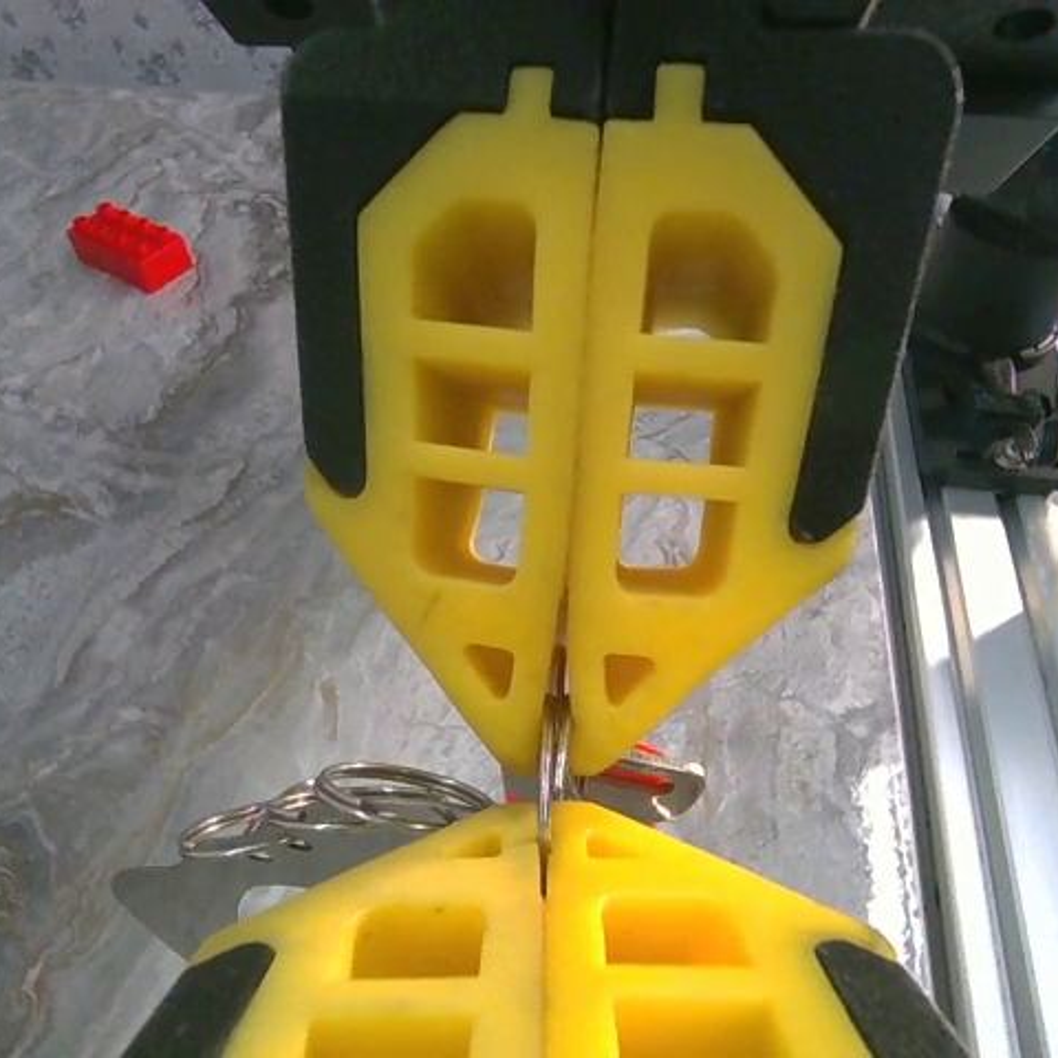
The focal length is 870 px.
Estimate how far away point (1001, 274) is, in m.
0.356
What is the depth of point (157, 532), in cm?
35.9
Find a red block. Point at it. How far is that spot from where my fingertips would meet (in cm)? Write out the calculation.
Where the fingertips would meet: at (538, 855), depth ~ 9.3 cm
Red block: at (122, 243), depth ~ 46.2 cm
Ahead = object depth - fingertip depth = 46.2 - 9.3 = 36.9 cm
Right of the fingertips ~ -21.9 cm
Down from the fingertips ~ -18.9 cm
Distance = sqrt(ahead**2 + right**2 + down**2) = sqrt(36.9**2 + (-21.9)**2 + (-18.9)**2) = 46.9 cm
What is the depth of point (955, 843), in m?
0.269
